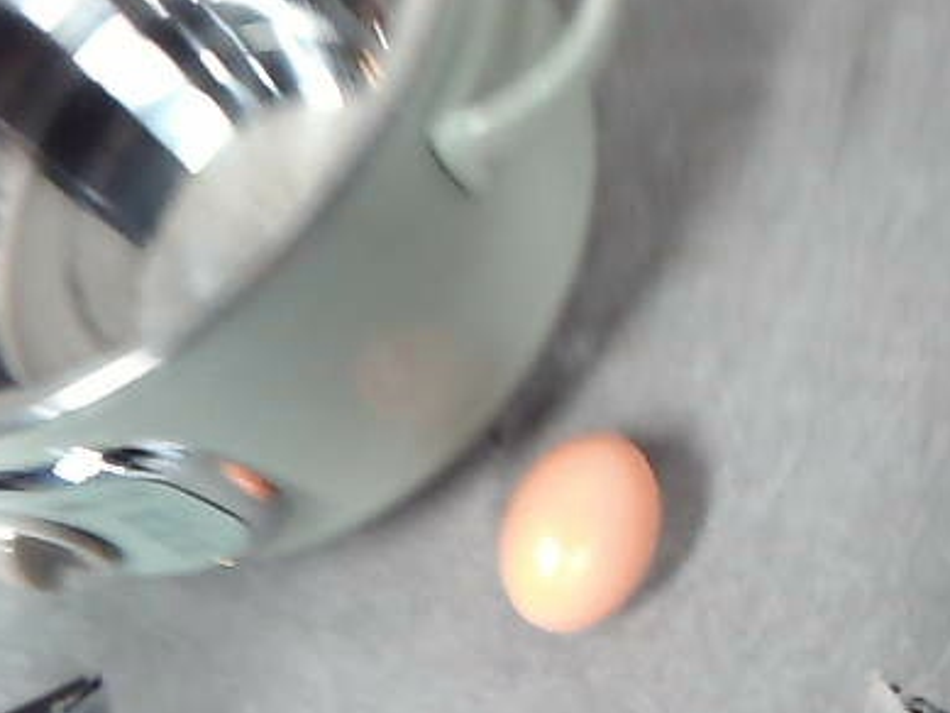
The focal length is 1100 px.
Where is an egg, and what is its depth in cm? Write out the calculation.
Location: (582, 516)
Edges: (580, 438), (580, 628)
Apparent span = 628 - 438 = 190 px
True span ~ 5.4 cm
Distance = focal length * true span / apparent span = 1100 * 5.4 / 190 = 31.3 cm
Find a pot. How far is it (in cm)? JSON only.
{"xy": [147, 230], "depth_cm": 40.8}
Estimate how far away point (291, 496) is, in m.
0.304
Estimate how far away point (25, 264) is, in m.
0.389
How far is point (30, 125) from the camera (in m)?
0.383
